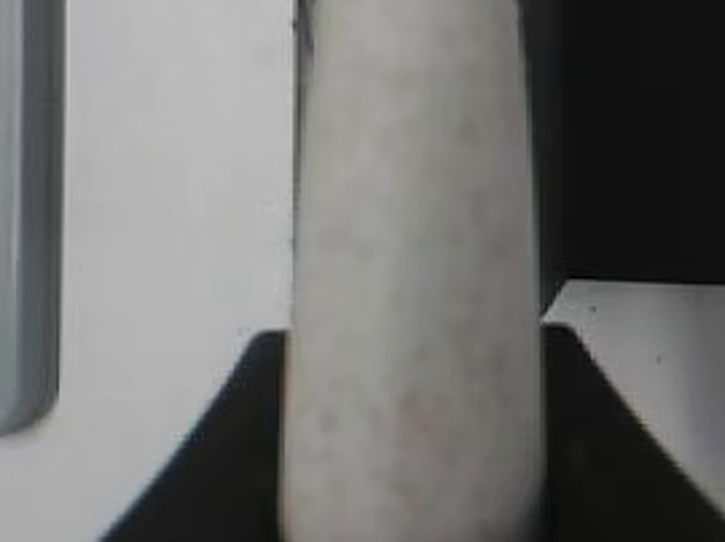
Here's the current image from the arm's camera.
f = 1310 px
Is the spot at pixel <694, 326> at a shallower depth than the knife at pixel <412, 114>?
Nope
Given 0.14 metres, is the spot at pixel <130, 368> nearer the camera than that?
Nope
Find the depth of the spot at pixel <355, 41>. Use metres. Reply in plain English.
Looking through the camera, the spot at pixel <355, 41> is about 0.088 metres away.
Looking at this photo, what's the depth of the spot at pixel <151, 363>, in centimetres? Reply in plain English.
In this image, the depth of the spot at pixel <151, 363> is roughly 26.8 centimetres.
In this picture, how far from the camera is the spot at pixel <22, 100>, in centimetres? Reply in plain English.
The spot at pixel <22, 100> lies at roughly 26.2 centimetres from the camera.
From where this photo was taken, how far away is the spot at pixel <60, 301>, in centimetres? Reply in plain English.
Seen from the camera, the spot at pixel <60, 301> lies at a depth of 27.1 centimetres.
